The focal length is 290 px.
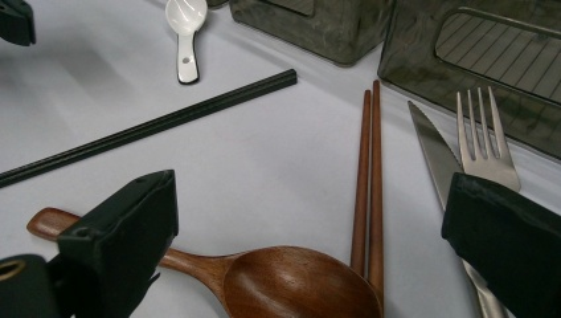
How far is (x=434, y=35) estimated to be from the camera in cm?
16.5

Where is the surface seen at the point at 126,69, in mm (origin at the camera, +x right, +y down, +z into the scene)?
(-139, -81, 258)

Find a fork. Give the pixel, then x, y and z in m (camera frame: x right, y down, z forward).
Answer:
[486, 135], at (0.117, -0.013, 0.162)

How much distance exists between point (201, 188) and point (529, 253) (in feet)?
0.481

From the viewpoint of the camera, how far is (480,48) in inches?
8.97

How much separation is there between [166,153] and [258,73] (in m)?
0.099

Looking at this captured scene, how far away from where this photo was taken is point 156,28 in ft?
0.995

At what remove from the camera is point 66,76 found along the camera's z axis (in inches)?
10.26

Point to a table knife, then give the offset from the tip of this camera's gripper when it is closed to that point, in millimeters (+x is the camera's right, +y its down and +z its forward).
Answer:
(433, 155), offset (81, -8, 55)

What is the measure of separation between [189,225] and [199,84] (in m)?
0.126

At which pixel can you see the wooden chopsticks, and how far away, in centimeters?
[369, 172], 16.6 centimeters

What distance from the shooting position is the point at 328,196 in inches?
6.22

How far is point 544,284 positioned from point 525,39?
25.6cm

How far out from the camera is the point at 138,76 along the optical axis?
250 millimetres

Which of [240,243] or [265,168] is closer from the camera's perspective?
[240,243]

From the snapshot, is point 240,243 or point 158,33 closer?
point 240,243

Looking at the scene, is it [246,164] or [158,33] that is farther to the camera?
[158,33]

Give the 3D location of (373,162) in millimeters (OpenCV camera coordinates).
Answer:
(54, 2, 168)

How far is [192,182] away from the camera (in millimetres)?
172

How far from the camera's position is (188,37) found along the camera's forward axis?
256mm
